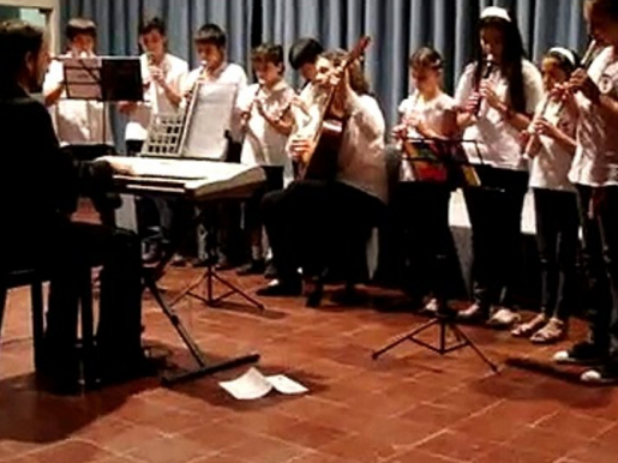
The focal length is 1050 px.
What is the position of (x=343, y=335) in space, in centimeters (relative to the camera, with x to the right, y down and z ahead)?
(16, 46, 472)

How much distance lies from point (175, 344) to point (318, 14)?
363 centimetres

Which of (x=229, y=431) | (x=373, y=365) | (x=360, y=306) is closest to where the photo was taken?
(x=229, y=431)

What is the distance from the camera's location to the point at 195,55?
8.22 m

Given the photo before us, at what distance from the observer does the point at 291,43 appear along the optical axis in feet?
24.9

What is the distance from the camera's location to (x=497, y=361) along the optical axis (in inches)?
169

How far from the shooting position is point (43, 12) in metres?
9.10

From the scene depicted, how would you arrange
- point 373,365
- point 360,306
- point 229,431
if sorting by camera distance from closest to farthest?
point 229,431, point 373,365, point 360,306

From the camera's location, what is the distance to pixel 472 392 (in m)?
3.88

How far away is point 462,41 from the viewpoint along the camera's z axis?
22.1 ft

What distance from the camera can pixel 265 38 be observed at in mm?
7840

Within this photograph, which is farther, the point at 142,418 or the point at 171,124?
the point at 171,124

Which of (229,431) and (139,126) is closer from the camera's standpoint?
(229,431)

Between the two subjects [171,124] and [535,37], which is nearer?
[171,124]

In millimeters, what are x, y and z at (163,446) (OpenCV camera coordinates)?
(-457, 678, 3311)

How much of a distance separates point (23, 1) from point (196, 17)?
5.46ft

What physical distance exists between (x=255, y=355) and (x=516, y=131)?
4.91ft

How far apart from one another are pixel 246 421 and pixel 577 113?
1684 millimetres

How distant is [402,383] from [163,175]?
3.91 ft

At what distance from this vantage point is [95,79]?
206 inches

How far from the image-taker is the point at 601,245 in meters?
4.01

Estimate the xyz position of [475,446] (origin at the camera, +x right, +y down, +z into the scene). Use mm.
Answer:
(525, 678, 3327)

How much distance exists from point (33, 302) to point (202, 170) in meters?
0.82
